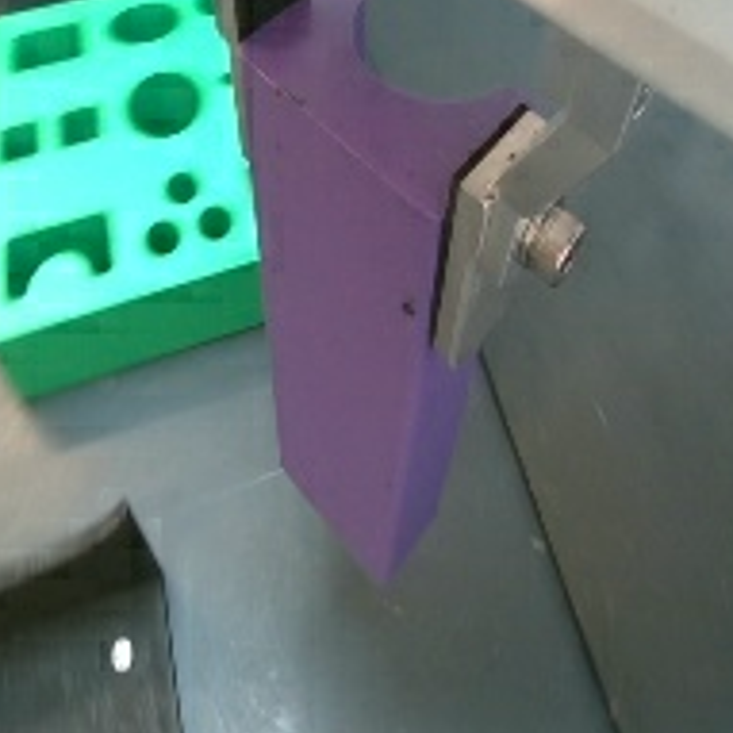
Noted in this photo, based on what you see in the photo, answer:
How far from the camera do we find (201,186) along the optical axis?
0.368m

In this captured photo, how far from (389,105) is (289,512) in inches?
9.65

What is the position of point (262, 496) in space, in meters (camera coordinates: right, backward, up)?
(-0.060, -0.344, -0.056)

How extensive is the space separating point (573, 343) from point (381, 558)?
17.7cm

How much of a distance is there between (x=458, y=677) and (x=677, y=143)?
23.6 cm

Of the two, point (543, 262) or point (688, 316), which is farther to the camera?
point (688, 316)

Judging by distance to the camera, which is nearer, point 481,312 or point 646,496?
point 481,312

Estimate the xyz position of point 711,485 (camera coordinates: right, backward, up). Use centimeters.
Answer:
(15.9, -28.6, -4.1)

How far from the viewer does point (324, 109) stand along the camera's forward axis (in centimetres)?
12.3

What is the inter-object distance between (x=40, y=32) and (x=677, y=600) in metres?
0.490

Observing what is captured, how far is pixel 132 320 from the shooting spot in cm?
34.3

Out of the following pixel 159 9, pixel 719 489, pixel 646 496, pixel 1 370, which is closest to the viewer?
pixel 719 489

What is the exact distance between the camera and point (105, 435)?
0.352 m

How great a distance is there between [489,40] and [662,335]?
0.197 metres

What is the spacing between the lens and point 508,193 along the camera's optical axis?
10.4 centimetres

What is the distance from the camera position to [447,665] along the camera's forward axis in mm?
315

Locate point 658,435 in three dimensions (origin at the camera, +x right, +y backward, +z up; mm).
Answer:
(144, -305, -25)

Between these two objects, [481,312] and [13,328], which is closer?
[481,312]

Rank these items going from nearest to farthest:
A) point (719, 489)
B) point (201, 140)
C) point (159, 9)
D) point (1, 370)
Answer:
point (719, 489)
point (1, 370)
point (201, 140)
point (159, 9)

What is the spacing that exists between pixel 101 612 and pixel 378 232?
25.5 centimetres

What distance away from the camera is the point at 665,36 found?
0.218 feet

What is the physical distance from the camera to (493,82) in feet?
1.319

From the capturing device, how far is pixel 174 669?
304mm
